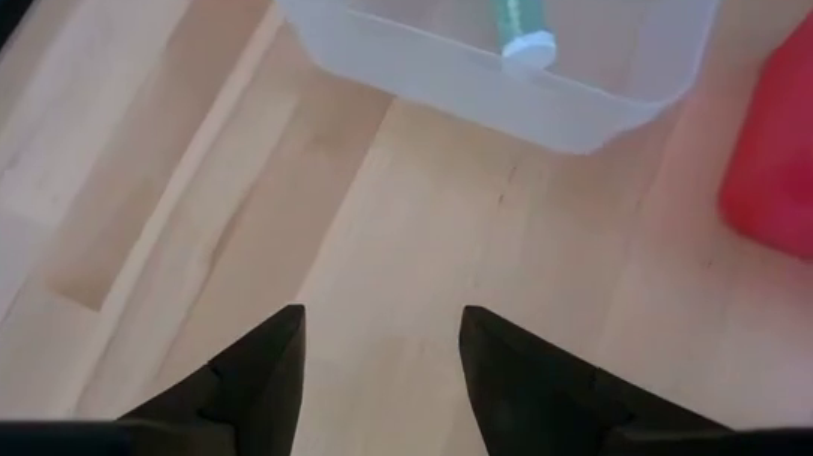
Q: Find: distance between gripper tips and the white cap.
A: 19.6 cm
